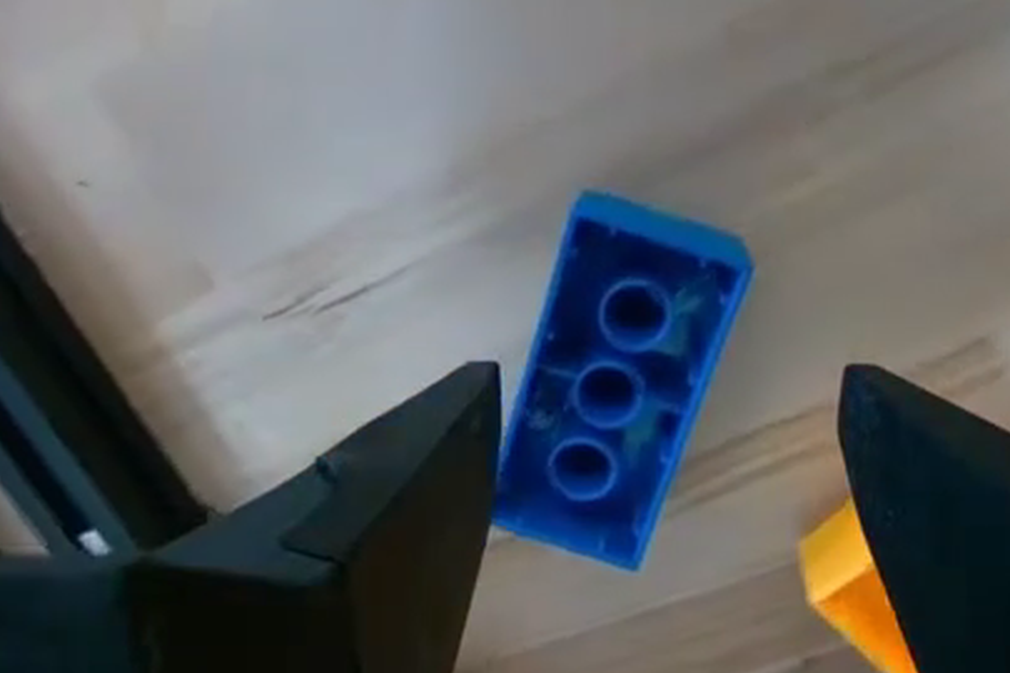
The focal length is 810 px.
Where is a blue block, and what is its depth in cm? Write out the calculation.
Location: (652, 270)
Endpoints: (560, 545), (670, 214)
Size in pixels = sqrt((670 - 560)**2 + (545 - 214)**2) = 349 px
Physical size ~ 6.7 cm
Distance = focal length * physical size / size in pixels = 810 * 6.7 / 349 = 15.6 cm
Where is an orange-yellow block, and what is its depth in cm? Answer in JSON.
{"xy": [846, 591], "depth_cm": 16.1}
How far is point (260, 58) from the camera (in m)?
0.156
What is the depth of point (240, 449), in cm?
18.0
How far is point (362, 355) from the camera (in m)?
0.171
